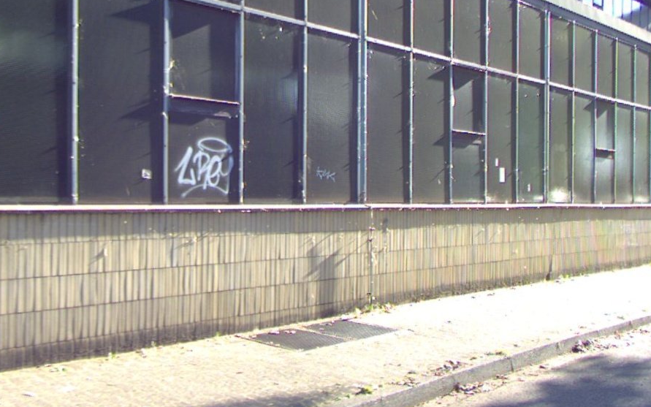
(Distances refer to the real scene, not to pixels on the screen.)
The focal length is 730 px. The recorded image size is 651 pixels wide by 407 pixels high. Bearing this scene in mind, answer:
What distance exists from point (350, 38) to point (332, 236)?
2219mm

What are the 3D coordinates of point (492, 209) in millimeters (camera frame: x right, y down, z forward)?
(2323, 75, 11065)

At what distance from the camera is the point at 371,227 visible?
8.83m

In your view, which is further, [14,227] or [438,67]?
[438,67]

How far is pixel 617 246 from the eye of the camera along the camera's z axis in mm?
14795

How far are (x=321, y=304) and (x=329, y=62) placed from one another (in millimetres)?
2614

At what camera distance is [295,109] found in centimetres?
789

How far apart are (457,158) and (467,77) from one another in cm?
114

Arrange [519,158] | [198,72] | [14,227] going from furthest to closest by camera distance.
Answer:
[519,158]
[198,72]
[14,227]

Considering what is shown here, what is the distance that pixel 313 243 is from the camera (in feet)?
26.3

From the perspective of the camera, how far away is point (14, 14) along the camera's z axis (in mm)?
5341

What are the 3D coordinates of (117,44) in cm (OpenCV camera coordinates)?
(-178, -132, 604)

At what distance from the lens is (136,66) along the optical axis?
6235mm

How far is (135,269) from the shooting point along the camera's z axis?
6.16m

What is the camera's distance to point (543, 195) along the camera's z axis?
41.3ft

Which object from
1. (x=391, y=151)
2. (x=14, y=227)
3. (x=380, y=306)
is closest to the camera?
(x=14, y=227)

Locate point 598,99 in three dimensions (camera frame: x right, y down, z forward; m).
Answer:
(4.77, -1.80, 14.22)

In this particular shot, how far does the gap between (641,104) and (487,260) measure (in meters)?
6.67

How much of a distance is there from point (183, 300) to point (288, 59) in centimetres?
277

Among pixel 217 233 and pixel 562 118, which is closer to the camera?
pixel 217 233

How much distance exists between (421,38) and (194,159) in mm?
4258

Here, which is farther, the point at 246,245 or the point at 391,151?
the point at 391,151

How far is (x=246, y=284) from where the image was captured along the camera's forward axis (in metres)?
7.21
